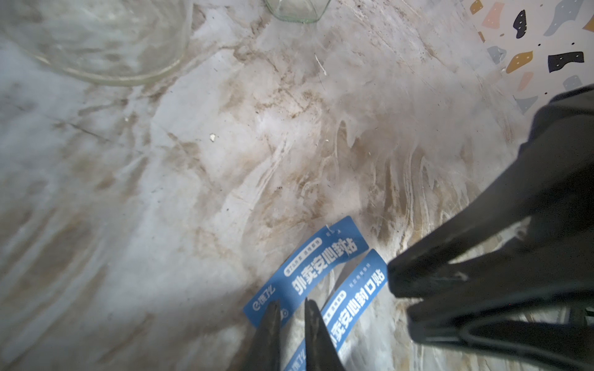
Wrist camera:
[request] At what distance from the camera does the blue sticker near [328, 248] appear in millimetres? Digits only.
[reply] 119
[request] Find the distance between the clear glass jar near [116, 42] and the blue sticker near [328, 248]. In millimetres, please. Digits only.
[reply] 145
